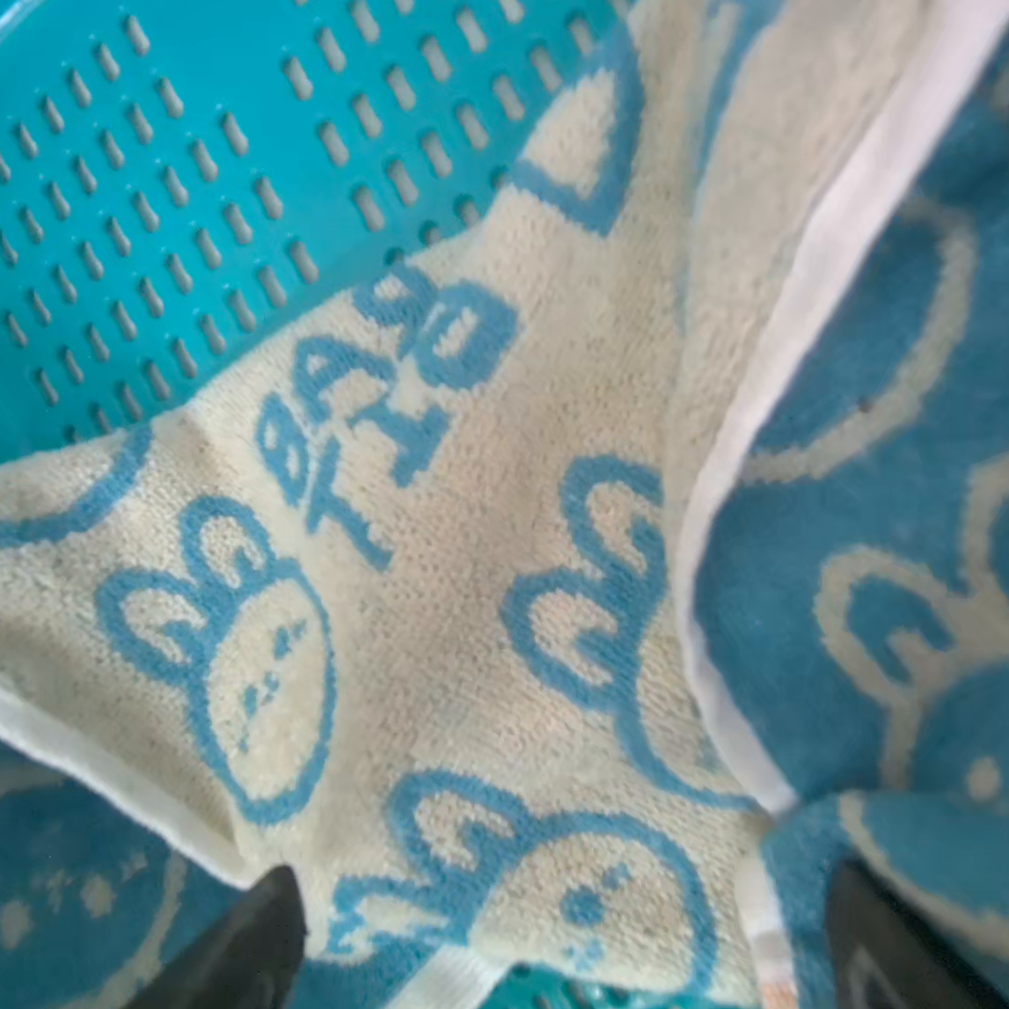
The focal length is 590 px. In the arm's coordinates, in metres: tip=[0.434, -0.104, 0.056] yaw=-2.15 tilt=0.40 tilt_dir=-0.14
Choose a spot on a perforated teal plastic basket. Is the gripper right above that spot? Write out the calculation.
Perforated teal plastic basket: pixel (9, 183)
Where the gripper would land: (568, 857)
Offset right in the picture ≈ -0.136 m
Offset up in the picture ≈ 0.127 m
Picture right, in the arm's axes = (cos(yaw), sin(yaw)) = (cos(-2.15), sin(-2.15)) = (-0.547, -0.837)
Picture up, in the arm's axes = (-sin(yaw), cos(yaw)) = (0.837, -0.547)
Move = offset right × picture right + offset up × picture up = -0.136 × (-0.547, -0.837) + 0.127 × (0.837, -0.547) = (0.181, 0.044) m
New position = tip + move = (0.434, -0.104) + (0.181, 0.044) = (0.615, -0.060) m
Distance to move = √(0.181² + 0.044²) = 0.186 m
Lined up (within 0.02 m)? 0.186 ≥ 0.02, so no
